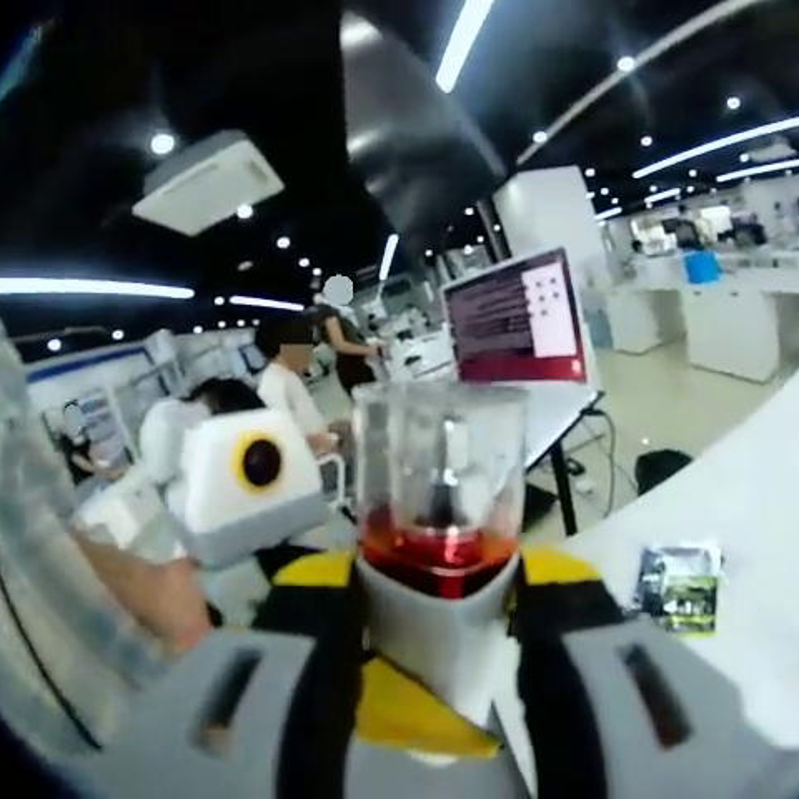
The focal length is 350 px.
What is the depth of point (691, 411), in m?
1.911
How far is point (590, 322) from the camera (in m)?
3.999
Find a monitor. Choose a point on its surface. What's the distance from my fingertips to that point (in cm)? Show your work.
Where the fingertips would meet: pixel (467, 539), depth: about 12.8 cm
Monitor: pixel (513, 317), depth: about 60.9 cm
Forward = object depth - fingertip depth = 60.9 - 12.8 = 48.1 cm
Right of the fingertips: about 12.3 cm
Down from the fingertips: about -20.0 cm
Distance = sqrt(forward^2 + right^2 + down^2) = sqrt(48.1^2 + 12.3^2 + (-20.0)^2) = 53.5 cm
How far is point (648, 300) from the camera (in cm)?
304.7
